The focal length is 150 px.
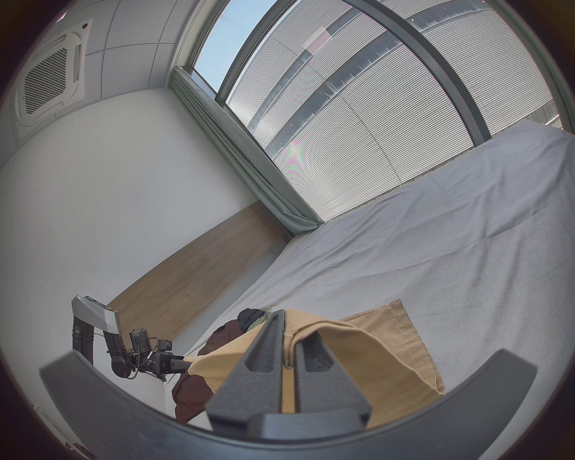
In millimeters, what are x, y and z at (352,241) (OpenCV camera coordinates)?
(292, 49, 654)

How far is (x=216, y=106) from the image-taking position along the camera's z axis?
44.24 inches

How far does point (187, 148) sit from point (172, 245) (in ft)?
2.99

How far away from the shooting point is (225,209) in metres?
1.21

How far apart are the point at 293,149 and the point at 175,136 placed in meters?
1.14

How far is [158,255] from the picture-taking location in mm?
806

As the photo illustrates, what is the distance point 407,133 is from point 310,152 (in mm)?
686

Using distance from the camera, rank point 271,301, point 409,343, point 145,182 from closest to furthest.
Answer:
point 409,343, point 271,301, point 145,182

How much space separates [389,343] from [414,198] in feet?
2.07

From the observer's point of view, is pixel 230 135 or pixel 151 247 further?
pixel 230 135

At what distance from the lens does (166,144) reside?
106.1cm

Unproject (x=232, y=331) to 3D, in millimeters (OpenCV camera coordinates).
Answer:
(-199, 377, 496)

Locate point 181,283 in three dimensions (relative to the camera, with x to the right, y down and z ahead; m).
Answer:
(-0.639, 0.323, 0.807)

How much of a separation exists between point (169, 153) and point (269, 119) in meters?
0.91

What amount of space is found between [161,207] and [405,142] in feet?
5.51

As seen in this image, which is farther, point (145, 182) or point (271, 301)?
point (145, 182)

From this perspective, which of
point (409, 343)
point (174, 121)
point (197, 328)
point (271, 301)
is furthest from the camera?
point (174, 121)

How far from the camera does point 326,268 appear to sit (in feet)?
1.94

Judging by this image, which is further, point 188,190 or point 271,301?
point 188,190

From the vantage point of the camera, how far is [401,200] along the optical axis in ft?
2.09

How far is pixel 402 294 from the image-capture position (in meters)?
0.27

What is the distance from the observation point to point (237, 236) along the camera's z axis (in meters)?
1.16

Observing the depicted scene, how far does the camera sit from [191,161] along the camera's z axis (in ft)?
3.82
